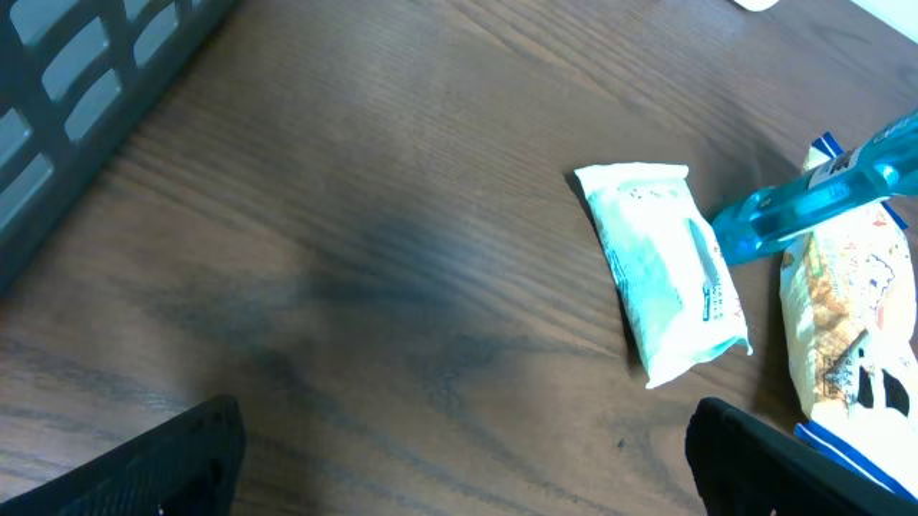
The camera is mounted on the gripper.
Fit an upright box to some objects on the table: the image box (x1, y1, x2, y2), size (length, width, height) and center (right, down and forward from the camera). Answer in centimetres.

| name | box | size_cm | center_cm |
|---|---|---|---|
| white object | [577, 163, 752, 388] | [12.0, 5.9, 3.8] | [10.8, 0.4, 25.2] |

